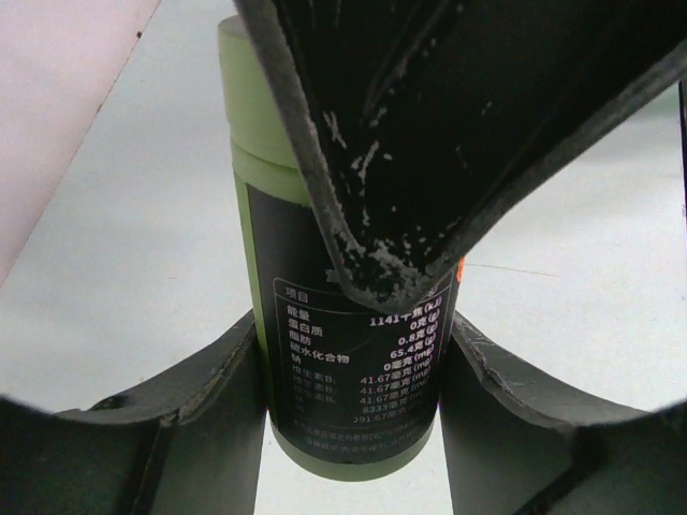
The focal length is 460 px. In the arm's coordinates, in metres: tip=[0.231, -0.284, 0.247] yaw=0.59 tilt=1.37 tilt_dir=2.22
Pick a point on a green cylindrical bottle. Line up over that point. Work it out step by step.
Green cylindrical bottle: at (349, 356)
Going straight down, the gripper lands at: (358, 317)
Offset right in the picture: about 0.012 m
Offset up in the picture: about -0.027 m
Picture right, in the arm's axes = (cos(yaw), sin(yaw)) = (cos(0.59), sin(0.59)) = (0.831, 0.556)
Picture up, in the arm's axes = (-sin(yaw), cos(yaw)) = (-0.556, 0.831)
Move = offset right * picture right + offset up * picture up = 0.012 * (0.831, 0.556) + (-0.027) * (-0.556, 0.831) = (0.025, -0.016) m
Goal = tip + move = (0.231, -0.284) + (0.025, -0.016) = (0.256, -0.300) m
Distance to move = sqrt(0.025^2 + (-0.016)^2) = 0.030 m
Lined up already (within 0.02 m)? 0.030 >= 0.02, so no
